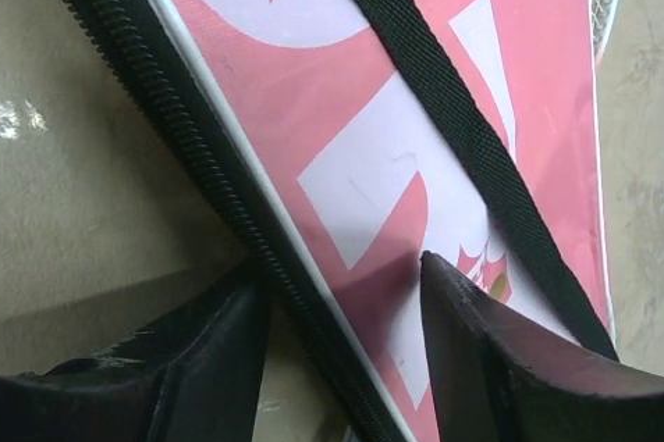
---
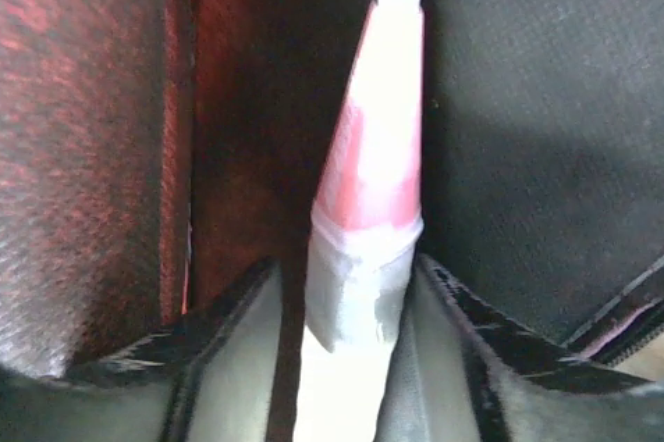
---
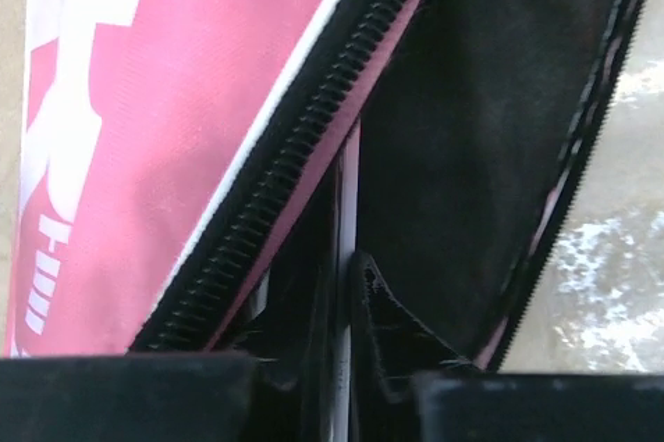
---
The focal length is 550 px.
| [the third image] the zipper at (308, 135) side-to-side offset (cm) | 0.6 to the left |
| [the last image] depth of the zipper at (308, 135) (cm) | 10.1 |
